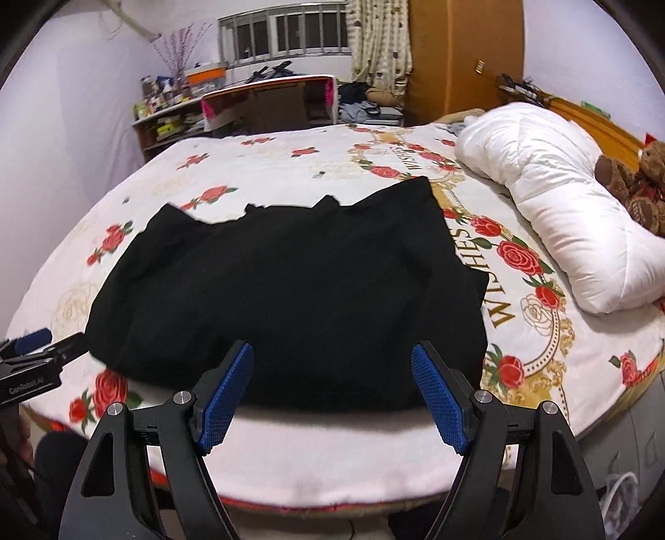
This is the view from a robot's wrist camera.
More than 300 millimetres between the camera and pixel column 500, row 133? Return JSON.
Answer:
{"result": true}
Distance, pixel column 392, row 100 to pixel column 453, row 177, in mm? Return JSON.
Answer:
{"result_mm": 1258}
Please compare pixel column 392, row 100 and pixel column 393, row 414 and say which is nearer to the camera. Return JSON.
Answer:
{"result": "pixel column 393, row 414"}
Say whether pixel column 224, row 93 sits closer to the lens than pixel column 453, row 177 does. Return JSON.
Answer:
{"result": false}
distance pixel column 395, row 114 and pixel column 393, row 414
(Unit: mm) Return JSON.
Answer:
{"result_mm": 1848}
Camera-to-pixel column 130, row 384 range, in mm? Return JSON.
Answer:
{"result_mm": 274}
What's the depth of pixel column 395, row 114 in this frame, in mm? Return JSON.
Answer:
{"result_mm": 1500}
